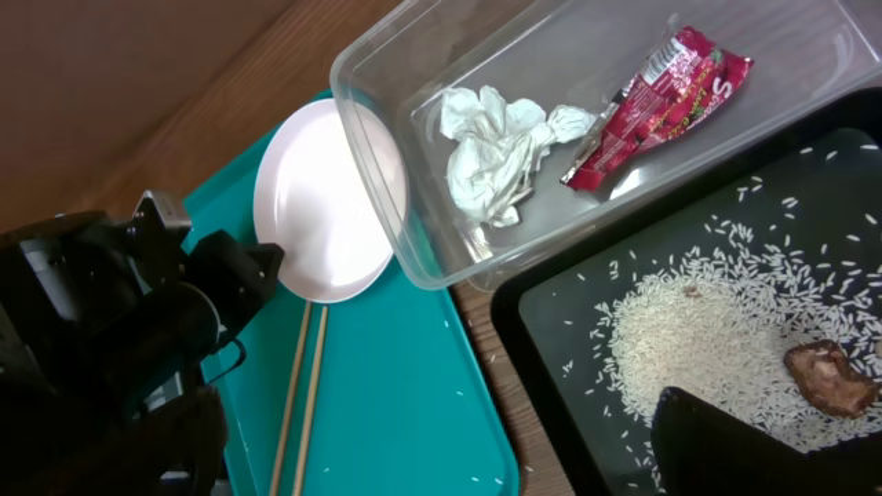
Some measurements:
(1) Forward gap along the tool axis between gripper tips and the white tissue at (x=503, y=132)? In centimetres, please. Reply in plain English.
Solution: To be level with the white tissue at (x=503, y=132), the gripper must still advance 28.3 centimetres.
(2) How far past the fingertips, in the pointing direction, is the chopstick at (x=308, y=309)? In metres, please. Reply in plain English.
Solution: The along-axis distance from the fingertips to the chopstick at (x=308, y=309) works out to 0.302 metres.
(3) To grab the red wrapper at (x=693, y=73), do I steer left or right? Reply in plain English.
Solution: Compared with the jaws, the red wrapper at (x=693, y=73) is off to the right.
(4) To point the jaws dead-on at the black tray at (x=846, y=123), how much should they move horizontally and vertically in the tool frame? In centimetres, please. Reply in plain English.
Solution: The sideways and vertical offset from the gripper's axis to the black tray at (x=846, y=123) is 24.9 centimetres to the right and 2.7 centimetres up.
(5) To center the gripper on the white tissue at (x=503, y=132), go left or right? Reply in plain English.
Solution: Aligning the TCP with the white tissue at (x=503, y=132) requires a shift to the right.
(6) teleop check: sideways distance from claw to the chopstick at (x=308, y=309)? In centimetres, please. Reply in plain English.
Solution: I need to move sideways to line up with the chopstick at (x=308, y=309), and the move is 12.9 centimetres to the left.
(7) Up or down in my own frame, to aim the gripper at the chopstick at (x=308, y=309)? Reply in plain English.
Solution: For pointing at the chopstick at (x=308, y=309), the required vertical shift in the gripper frame is down.
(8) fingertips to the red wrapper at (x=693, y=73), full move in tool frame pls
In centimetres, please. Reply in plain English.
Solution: The TCP reaches the red wrapper at (x=693, y=73) after a tool-frame translation of 17.1 centimetres to the right, 5.3 centimetres up and 24.9 centimetres forward.
